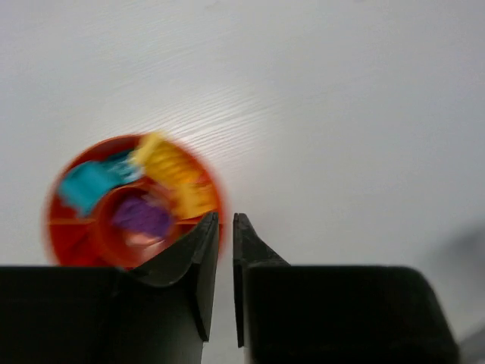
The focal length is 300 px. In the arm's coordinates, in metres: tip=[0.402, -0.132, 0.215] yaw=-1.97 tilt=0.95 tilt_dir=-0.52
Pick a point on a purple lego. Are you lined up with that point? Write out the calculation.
Purple lego: pixel (137, 216)
Going straight down, the gripper lands at: (205, 208)
Gap right in the image ≈ -0.064 m
Gap up in the image ≈ -0.006 m
Image right, in the arm's axes = (cos(yaw), sin(yaw)) = (cos(-1.97), sin(-1.97)) = (-0.389, -0.921)
Image up, in the arm's axes = (-sin(yaw), cos(yaw)) = (0.921, -0.389)
Move = gap right × image right + gap up × image up = -0.064 × (-0.389, -0.921) + (-0.006) × (0.921, -0.389) = (0.019, 0.061) m
Target = tip + move = (0.402, -0.132) + (0.019, 0.061) = (0.421, -0.071) m
Length of the move = √(0.019² + 0.061²) = 0.064 m
Lined up (within 0.02 m)? 0.064 ≥ 0.02, so no
